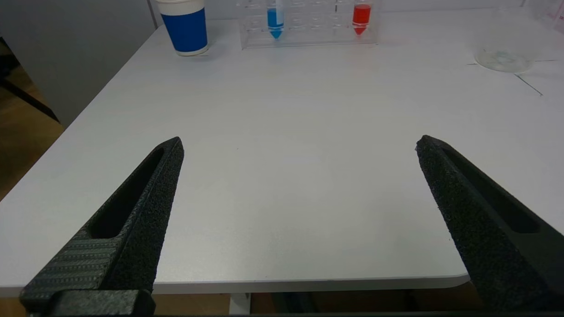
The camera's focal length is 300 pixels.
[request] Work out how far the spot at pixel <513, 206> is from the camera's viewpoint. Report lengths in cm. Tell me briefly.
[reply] 8.1 cm, roughly.
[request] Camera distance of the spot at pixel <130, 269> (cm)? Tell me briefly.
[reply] Estimated at 7.4 cm.
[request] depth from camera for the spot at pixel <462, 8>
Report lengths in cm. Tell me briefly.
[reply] Approximately 64.8 cm.
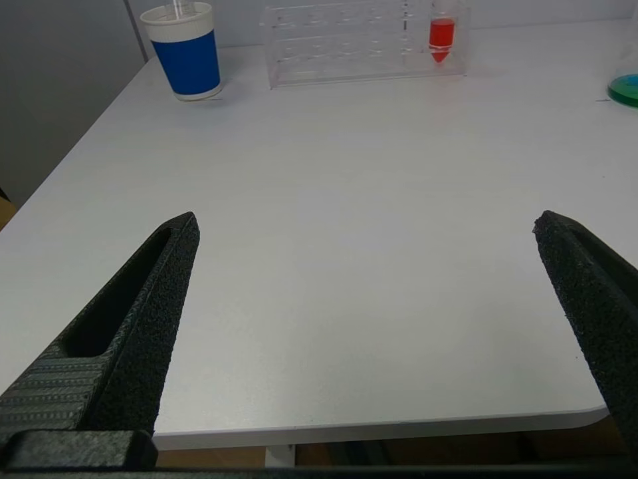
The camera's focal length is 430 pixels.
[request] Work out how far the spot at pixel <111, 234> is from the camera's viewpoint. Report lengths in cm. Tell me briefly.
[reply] 34.3 cm, roughly.
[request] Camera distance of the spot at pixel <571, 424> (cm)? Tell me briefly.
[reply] Estimated at 20.9 cm.
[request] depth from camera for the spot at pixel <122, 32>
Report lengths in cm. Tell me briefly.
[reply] Approximately 69.9 cm.
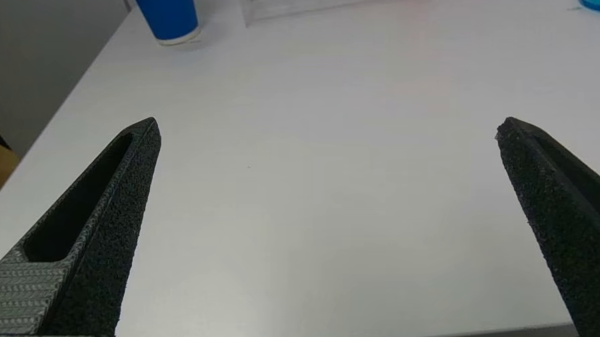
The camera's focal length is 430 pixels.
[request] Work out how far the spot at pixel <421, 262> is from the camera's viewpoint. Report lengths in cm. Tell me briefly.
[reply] 25.4 cm, roughly.
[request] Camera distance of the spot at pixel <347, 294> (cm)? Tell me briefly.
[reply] Estimated at 24.6 cm.
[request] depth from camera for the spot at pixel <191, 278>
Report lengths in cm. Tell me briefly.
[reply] Approximately 27.2 cm.
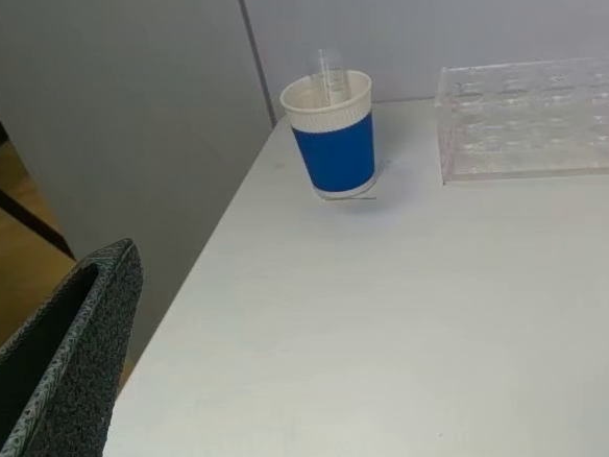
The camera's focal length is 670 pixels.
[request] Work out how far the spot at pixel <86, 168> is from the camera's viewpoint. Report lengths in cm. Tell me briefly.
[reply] 102.5 cm, roughly.
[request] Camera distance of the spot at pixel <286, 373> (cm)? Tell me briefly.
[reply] Estimated at 44.7 cm.
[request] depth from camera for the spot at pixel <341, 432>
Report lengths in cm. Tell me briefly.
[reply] Approximately 39.6 cm.
